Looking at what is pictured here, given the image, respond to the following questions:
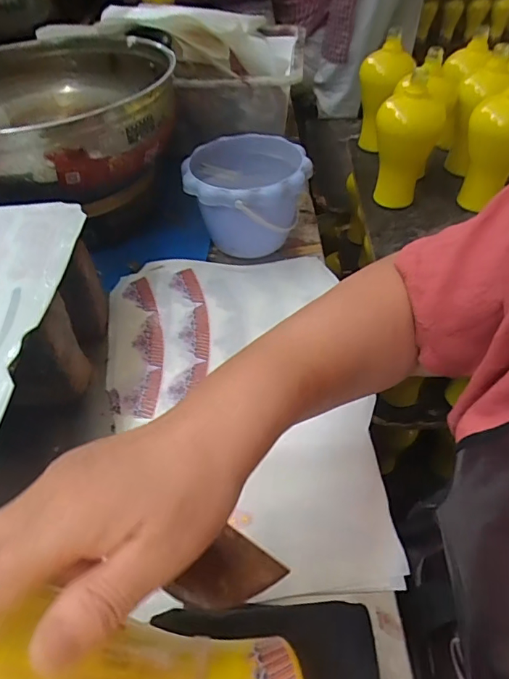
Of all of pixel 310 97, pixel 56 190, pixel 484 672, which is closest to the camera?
pixel 484 672

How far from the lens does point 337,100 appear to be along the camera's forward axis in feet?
6.925

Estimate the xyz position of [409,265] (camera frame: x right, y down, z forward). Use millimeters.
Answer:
(107, -51, 326)

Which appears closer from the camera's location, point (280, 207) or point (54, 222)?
point (54, 222)

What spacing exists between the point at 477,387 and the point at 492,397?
0.041ft

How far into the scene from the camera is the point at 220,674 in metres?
0.217

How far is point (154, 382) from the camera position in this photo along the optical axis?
49.2 centimetres

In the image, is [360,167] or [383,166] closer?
[383,166]

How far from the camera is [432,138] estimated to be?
2.726 ft

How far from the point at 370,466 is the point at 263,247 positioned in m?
0.341

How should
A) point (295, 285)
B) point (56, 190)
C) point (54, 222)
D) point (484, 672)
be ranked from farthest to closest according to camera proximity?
1. point (295, 285)
2. point (56, 190)
3. point (54, 222)
4. point (484, 672)

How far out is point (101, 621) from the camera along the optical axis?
0.566 ft

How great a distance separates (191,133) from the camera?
78.2 centimetres

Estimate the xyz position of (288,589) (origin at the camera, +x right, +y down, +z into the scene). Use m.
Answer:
(0.026, 0.188, 0.352)

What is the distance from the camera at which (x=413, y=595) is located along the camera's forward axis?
348 millimetres

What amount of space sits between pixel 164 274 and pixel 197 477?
0.429 metres

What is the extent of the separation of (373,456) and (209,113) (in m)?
0.601

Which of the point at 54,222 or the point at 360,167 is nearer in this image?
the point at 54,222

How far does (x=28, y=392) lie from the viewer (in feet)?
1.444

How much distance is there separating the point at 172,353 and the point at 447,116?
2.259ft

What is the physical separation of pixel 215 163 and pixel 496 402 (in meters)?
0.487

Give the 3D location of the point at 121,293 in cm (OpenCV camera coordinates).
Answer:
(-16.5, -5.7, 58.3)

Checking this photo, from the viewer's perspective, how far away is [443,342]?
1.025 feet
